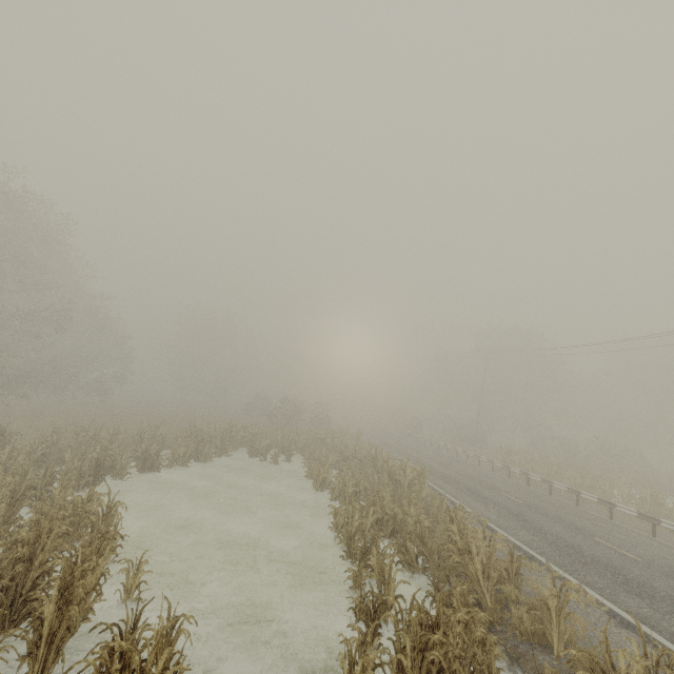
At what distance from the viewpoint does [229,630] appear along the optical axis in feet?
24.1

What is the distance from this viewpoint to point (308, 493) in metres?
18.2

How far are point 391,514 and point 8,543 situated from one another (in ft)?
33.4

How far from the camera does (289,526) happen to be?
44.4 feet

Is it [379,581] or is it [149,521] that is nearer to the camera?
[379,581]

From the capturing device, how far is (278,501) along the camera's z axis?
53.5ft

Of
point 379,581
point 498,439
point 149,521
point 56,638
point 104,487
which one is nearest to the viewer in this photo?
point 56,638

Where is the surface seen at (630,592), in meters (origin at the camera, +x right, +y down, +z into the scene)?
(7.93, 6.91, 9.12)

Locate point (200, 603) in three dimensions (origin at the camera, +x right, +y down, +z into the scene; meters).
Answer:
(-3.29, 6.44, 8.13)

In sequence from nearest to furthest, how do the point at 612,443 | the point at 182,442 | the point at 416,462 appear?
the point at 182,442 < the point at 416,462 < the point at 612,443

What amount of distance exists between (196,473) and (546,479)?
20.9 metres

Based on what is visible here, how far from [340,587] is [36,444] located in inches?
542

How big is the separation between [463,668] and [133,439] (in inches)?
836

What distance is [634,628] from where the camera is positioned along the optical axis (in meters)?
7.73

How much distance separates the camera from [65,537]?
902 centimetres

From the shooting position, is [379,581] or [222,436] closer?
[379,581]

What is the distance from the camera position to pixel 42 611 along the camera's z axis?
530 centimetres
